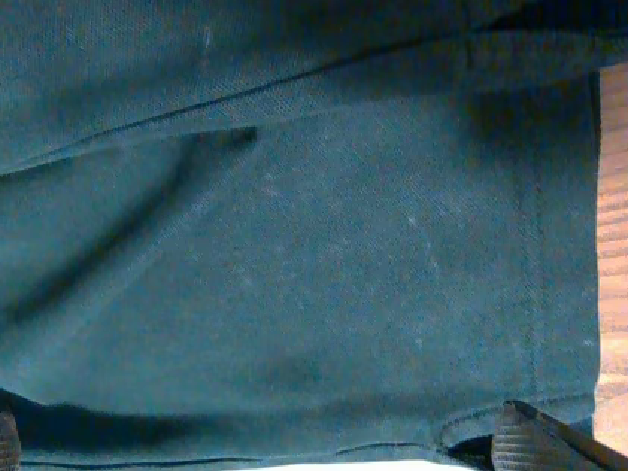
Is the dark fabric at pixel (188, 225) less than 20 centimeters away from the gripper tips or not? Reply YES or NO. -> YES
